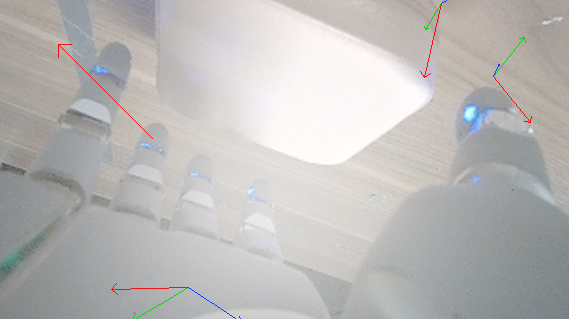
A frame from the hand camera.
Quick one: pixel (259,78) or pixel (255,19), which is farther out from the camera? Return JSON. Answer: {"estimate": "pixel (259,78)"}
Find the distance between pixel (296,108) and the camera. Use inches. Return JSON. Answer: {"estimate_in": 5.9}
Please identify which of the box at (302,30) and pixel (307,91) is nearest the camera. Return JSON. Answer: {"estimate": "box at (302,30)"}
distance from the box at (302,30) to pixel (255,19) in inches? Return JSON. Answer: {"estimate_in": 0.6}
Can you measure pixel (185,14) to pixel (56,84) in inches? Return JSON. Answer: {"estimate_in": 9.6}
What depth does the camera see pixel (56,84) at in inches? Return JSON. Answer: {"estimate_in": 12.1}
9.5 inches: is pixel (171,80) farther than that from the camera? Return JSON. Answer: {"estimate": false}
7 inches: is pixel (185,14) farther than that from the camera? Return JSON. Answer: {"estimate": false}
